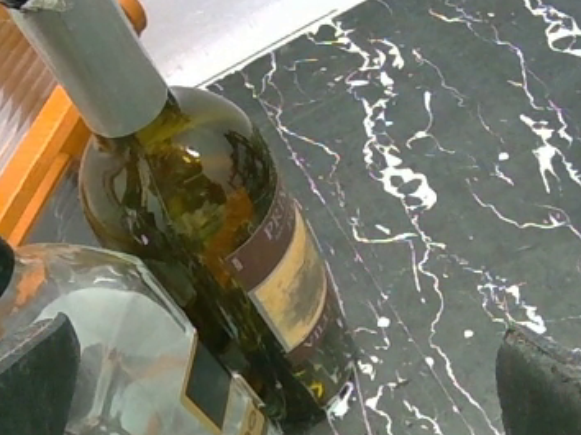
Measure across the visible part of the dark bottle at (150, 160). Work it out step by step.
Actual size ≈ 6.4 cm
Edge pixels: (88, 215), (222, 97)
Size in pixels = sqrt((222 - 88)^2 + (215 - 97)^2) = 179 px
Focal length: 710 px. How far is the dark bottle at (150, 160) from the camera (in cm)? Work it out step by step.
Distance = focal length * actual size / size in pixels = 710 * 6.4 / 179 = 25.4 cm
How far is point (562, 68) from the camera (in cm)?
47.8
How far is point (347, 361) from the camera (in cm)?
38.8
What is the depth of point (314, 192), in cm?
47.8
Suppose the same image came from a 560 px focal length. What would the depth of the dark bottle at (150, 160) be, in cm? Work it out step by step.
Distance = focal length * actual size / size in pixels = 560 * 6.4 / 179 = 20.0 cm
